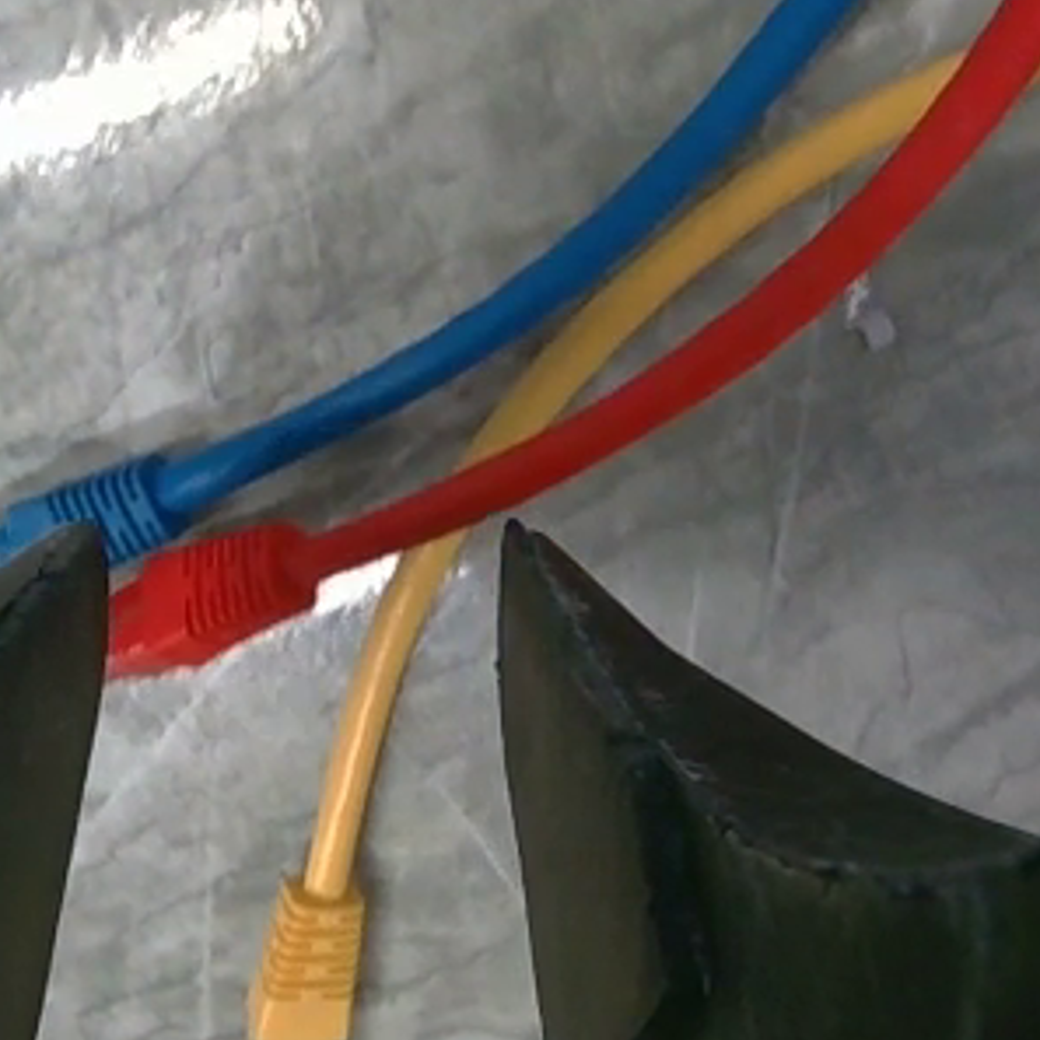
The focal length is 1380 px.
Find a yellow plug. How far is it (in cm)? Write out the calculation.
Pixel: (306, 978)
Edge pixels: (250, 1015), (347, 1029)
Size in pixels = √((347 − 250)² + (1029 − 1015)²) = 98 px
Actual size ≈ 1.4 cm
Distance = focal length × actual size ÷ size in pixels = 1380 × 1.4 ÷ 98 = 19.7 cm
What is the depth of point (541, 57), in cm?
15.8
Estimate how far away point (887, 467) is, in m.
0.162
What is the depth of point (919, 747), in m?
0.171
